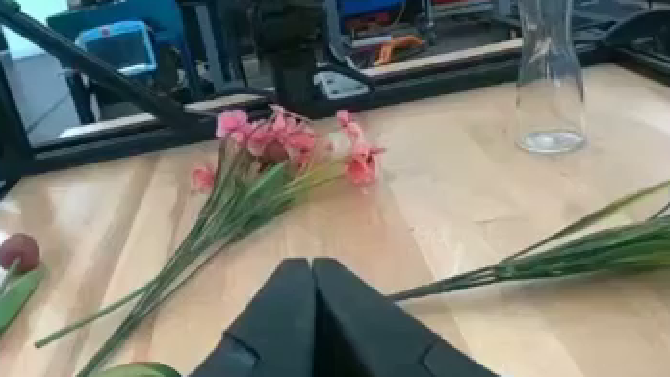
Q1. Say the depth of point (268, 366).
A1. The camera is 66 mm from point (268, 366).

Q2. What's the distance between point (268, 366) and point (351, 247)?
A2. ~406 mm

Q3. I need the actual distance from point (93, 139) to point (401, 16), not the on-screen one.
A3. Looks like 3089 mm.

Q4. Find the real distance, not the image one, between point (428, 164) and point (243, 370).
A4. Looks like 531 mm.

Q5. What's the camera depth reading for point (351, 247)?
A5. The camera is 471 mm from point (351, 247).

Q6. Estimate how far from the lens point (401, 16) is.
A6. Estimated at 3633 mm.

